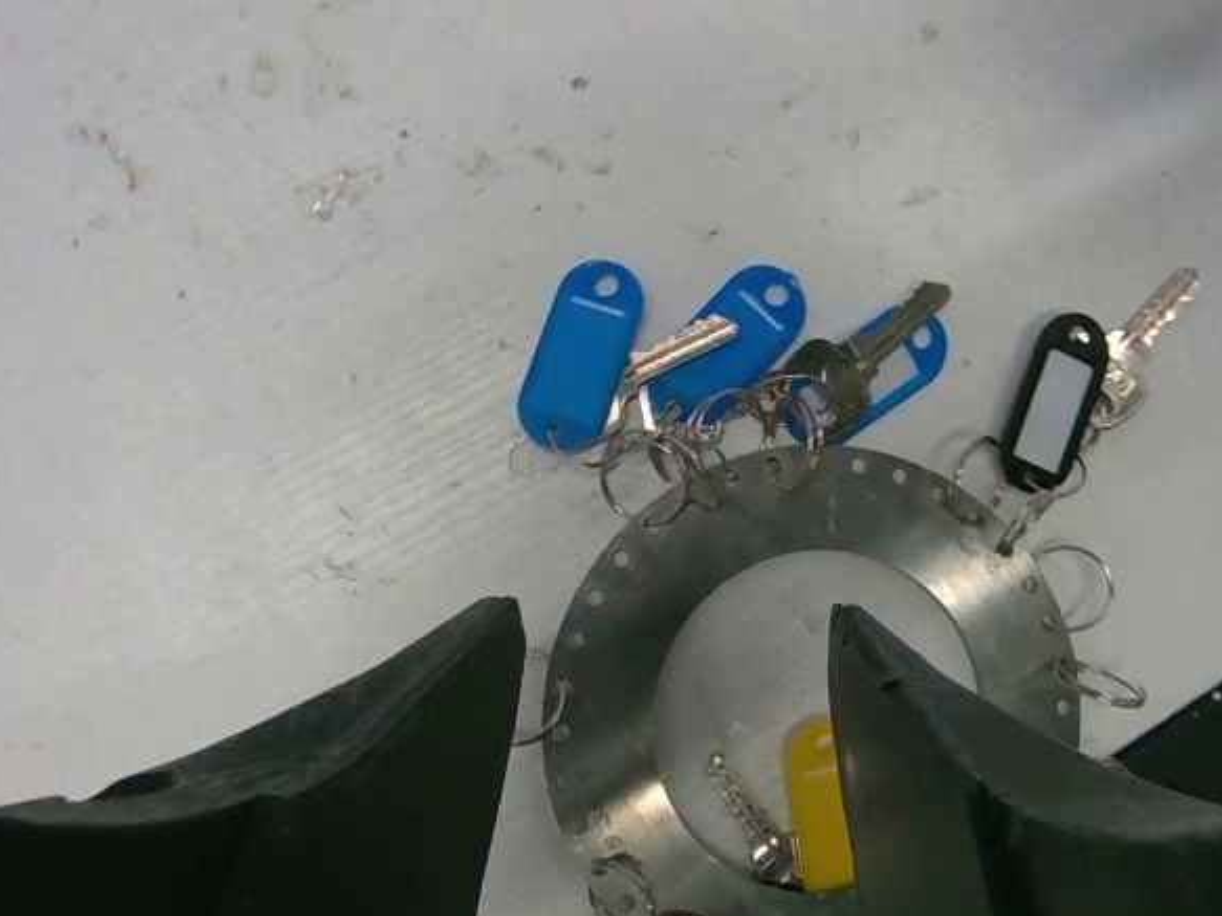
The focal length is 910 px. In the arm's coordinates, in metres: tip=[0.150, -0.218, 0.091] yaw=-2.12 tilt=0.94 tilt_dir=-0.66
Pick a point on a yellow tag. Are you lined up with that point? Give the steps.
Yellow tag: at (810, 755)
Spot straight below the gripper: (641, 596)
Error right in the picture ≈ 0.043 m
Error up in the picture ≈ -0.039 m
Picture right, in the arm's axes = (cos(yaw), sin(yaw)) = (cos(-2.12), sin(-2.12)) = (-0.522, -0.853)
Picture up, in the arm's axes = (-sin(yaw), cos(yaw)) = (0.853, -0.522)
Move = error right × picture right + error up × picture up = 0.043 × (-0.522, -0.853) + (-0.039) × (0.853, -0.522) = (-0.056, -0.016) m
Target = tip + move = (0.150, -0.218) + (-0.056, -0.016) = (0.094, -0.234) m
Length of the move = √((-0.056)² + (-0.016)²) = 0.058 m
Lined up (within 0.02 m)? 0.058 ≥ 0.02, so no
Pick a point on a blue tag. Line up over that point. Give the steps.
Blue tag: at (569, 382)
Spot straight below the gripper: (641, 596)
Error right in the picture ≈ -0.019 m
Error up in the picture ≈ 0.052 m
Picture right, in the arm's axes = (cos(yaw), sin(yaw)) = (cos(-2.12), sin(-2.12)) = (-0.522, -0.853)
Picture up, in the arm's axes = (-sin(yaw), cos(yaw)) = (0.853, -0.522)
Move = error right × picture right + error up × picture up = -0.019 × (-0.522, -0.853) + 0.052 × (0.853, -0.522) = (0.054, -0.011) m
Target = tip + move = (0.150, -0.218) + (0.054, -0.011) = (0.204, -0.229) m
Length of the move = √(0.054² + (-0.011)²) = 0.055 m
Lined up to begin with (within 0.02 m)? 0.055 ≥ 0.02, so no
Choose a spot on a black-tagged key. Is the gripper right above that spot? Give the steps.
Black-tagged key: at (1070, 361)
Spot straight below the gripper: (641, 596)
Error right in the picture ≈ 0.110 m
Error up in the picture ≈ 0.062 m
Picture right, in the arm's axes = (cos(yaw), sin(yaw)) = (cos(-2.12), sin(-2.12)) = (-0.522, -0.853)
Picture up, in the arm's axes = (-sin(yaw), cos(yaw)) = (0.853, -0.522)
Move = error right × picture right + error up × picture up = 0.110 × (-0.522, -0.853) + 0.062 × (0.853, -0.522) = (-0.005, -0.126) m
Target = tip + move = (0.150, -0.218) + (-0.005, -0.126) = (0.145, -0.344) m
Length of the move = √((-0.005)² + (-0.126)²) = 0.126 m
Lined up (within 0.02 m)? 0.126 ≥ 0.02, so no
